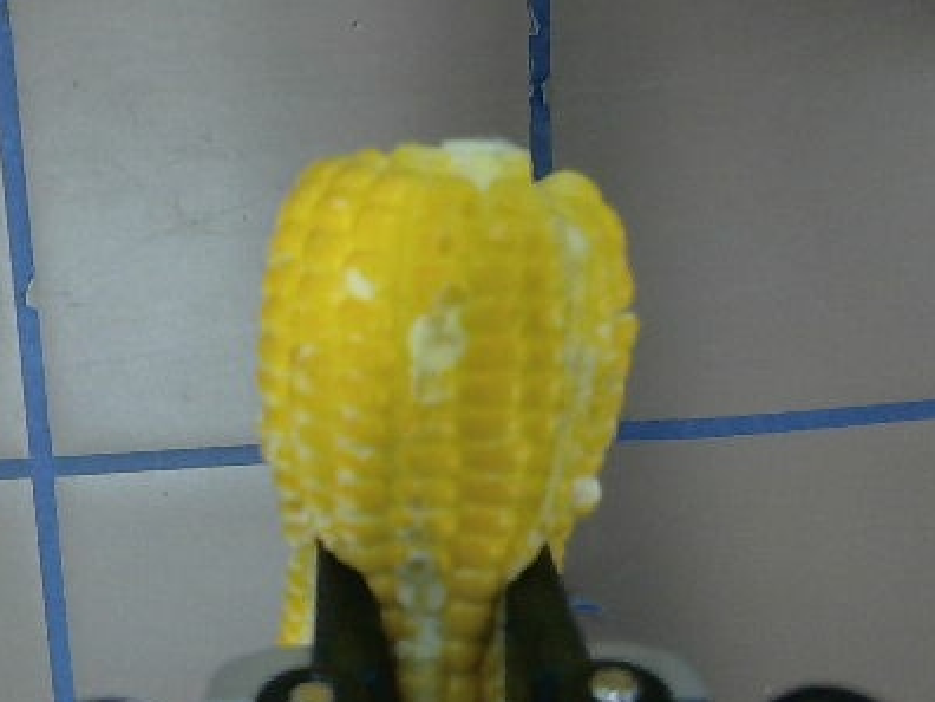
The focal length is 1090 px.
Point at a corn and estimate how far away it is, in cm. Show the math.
Position in the image: (449, 329)
Edges: (267, 457), (600, 457)
Size in the image = 600 − 267 = 333 px
True size ≈ 4.7 cm
Distance = focal length × true size ÷ size in the image = 1090 × 4.7 ÷ 333 = 15.4 cm
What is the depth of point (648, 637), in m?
0.55
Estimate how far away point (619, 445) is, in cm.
53.3
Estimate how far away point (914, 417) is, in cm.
53.6
